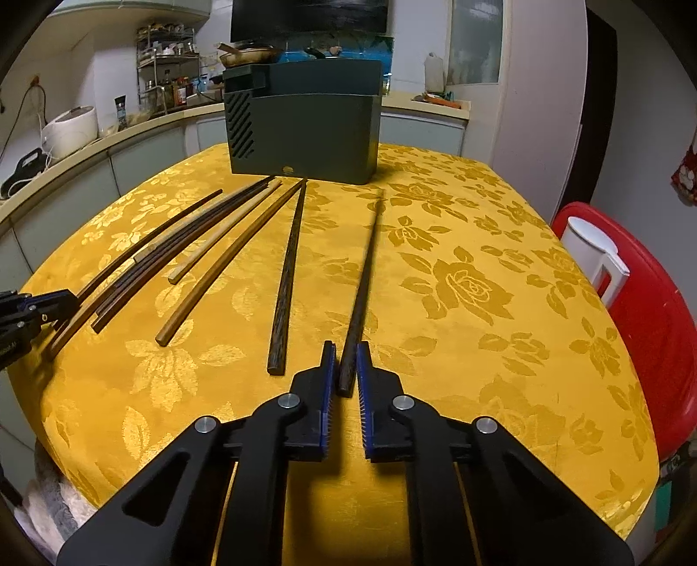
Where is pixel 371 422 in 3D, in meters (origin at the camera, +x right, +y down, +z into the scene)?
(0.008, 0.042, 0.074)

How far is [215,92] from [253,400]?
1.61m

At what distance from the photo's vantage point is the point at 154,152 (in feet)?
2.52

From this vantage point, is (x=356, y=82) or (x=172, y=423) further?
(x=356, y=82)

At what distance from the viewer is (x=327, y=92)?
281 millimetres

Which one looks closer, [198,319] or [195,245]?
[198,319]

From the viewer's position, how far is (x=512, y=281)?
0.18m

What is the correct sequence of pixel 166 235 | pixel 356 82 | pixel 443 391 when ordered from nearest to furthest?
pixel 443 391 < pixel 166 235 < pixel 356 82

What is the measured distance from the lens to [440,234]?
23.3 cm

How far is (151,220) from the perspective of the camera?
245mm

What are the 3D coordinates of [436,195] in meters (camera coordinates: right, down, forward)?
(0.112, -0.111, 0.306)

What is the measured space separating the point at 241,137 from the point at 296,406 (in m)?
0.36

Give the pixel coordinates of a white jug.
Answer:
(597,253)

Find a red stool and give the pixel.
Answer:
(645, 314)

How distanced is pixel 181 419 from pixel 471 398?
0.460ft

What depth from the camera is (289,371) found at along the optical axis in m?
0.12

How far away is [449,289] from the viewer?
17.4cm

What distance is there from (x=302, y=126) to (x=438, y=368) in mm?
299

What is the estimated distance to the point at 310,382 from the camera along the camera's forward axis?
0.09m
